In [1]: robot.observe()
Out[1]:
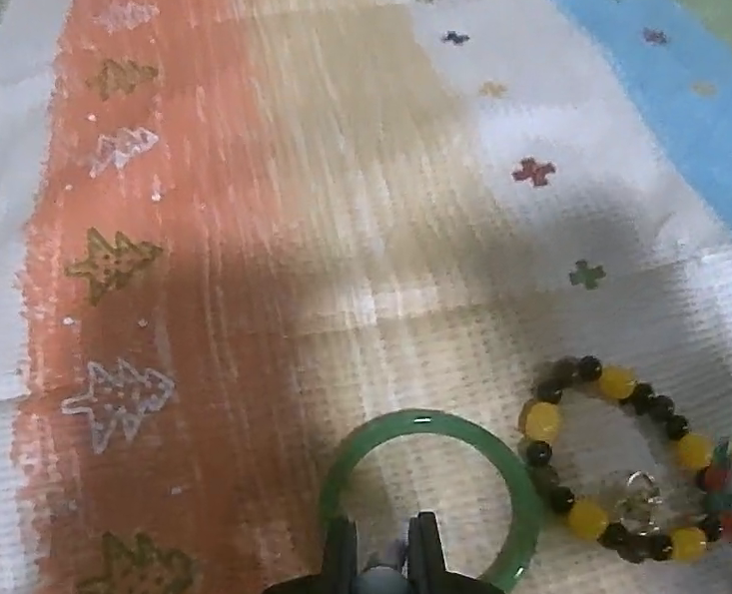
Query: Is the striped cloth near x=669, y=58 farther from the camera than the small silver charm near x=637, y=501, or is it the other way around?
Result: striped cloth
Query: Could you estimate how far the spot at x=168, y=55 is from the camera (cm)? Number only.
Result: 33
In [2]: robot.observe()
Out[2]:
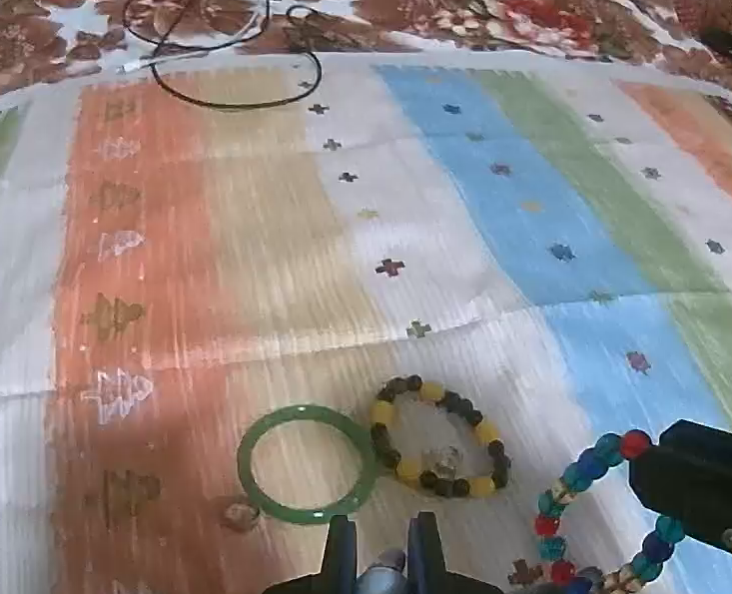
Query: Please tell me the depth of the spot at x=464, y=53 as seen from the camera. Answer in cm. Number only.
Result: 75
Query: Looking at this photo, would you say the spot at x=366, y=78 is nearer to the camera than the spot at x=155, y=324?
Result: No
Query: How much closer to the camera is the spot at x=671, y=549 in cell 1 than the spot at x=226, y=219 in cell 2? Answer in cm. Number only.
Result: 27
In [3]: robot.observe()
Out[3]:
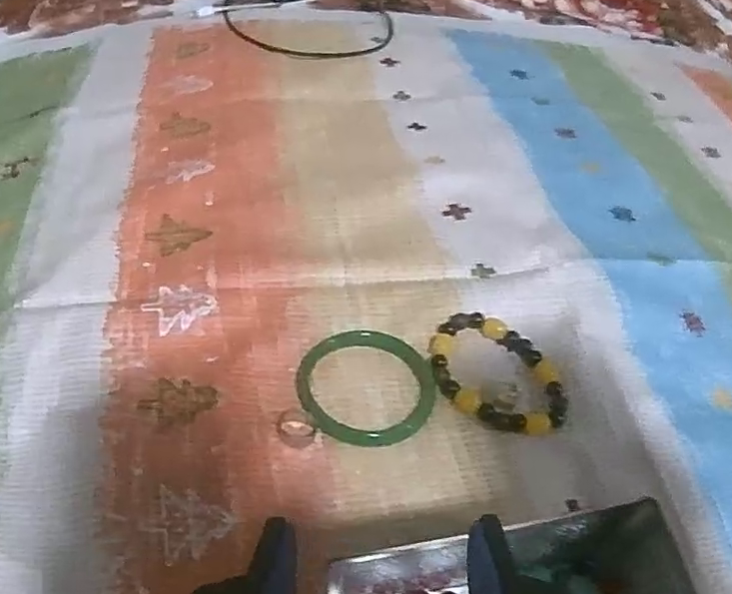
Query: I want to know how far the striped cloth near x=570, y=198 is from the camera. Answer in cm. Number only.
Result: 47
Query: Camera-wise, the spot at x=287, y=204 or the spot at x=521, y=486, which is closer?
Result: spot at x=521, y=486
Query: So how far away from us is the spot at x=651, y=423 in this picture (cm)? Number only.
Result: 32
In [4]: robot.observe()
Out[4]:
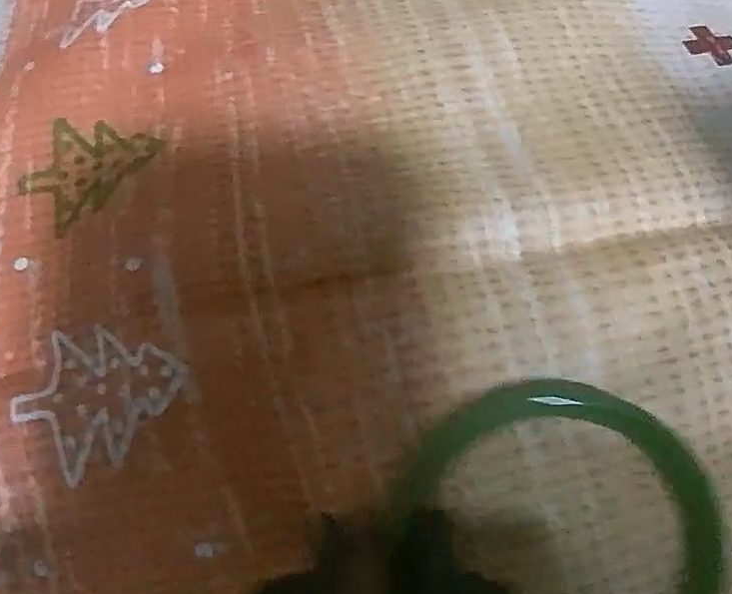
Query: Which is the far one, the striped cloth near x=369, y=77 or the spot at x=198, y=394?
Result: striped cloth near x=369, y=77
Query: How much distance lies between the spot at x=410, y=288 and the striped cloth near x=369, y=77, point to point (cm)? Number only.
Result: 6
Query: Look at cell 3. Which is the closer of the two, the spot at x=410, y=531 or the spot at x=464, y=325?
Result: spot at x=410, y=531
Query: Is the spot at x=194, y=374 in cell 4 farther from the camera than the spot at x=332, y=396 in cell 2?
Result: No
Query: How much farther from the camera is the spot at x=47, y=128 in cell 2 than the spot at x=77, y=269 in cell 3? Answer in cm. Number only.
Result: 17
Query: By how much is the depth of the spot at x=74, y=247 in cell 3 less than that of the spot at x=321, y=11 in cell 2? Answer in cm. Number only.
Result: 39
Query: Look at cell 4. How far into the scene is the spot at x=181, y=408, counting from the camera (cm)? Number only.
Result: 12
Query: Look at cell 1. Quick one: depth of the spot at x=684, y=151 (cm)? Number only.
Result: 29
